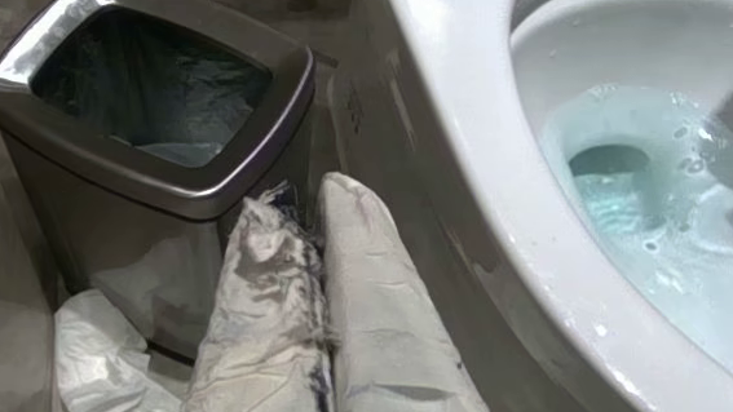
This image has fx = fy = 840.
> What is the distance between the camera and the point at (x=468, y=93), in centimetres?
Maybe 48.1 centimetres.
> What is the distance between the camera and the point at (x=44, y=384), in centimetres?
Maybe 76.7 centimetres.
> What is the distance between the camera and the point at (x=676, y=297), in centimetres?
Maybe 62.5 centimetres.
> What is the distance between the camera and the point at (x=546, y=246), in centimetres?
Maybe 42.9 centimetres.
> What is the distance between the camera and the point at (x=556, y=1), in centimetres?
Maybe 61.9 centimetres.
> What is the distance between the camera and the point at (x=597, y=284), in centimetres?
Maybe 41.9 centimetres.
